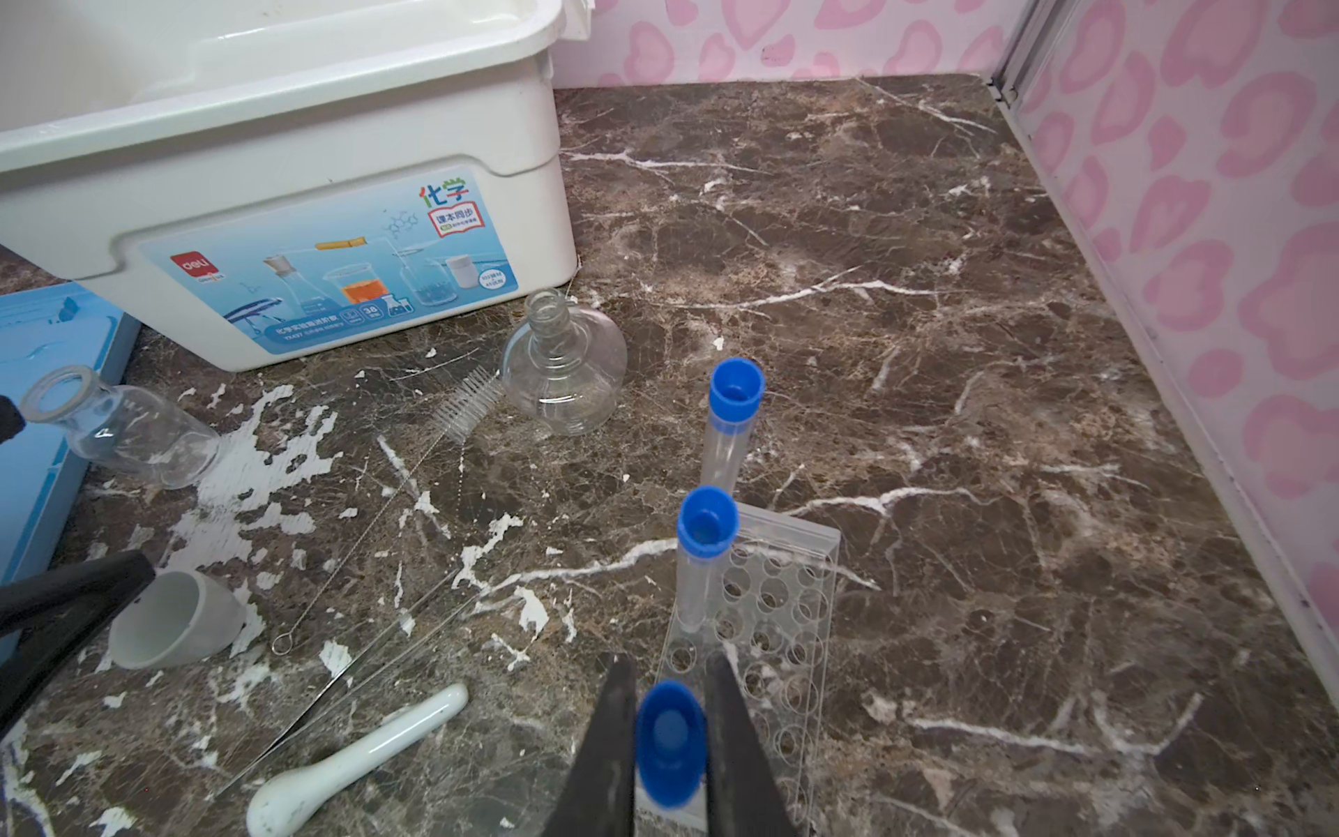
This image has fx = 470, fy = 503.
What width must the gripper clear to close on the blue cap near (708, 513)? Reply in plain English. From the image, the width of the blue cap near (708, 513) is estimated at 16 mm.
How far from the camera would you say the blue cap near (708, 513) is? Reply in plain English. The distance from the camera to the blue cap near (708, 513) is 121 mm.
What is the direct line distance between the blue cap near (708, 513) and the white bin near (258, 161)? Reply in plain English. The Euclidean distance from the blue cap near (708, 513) to the white bin near (258, 161) measures 283 mm.
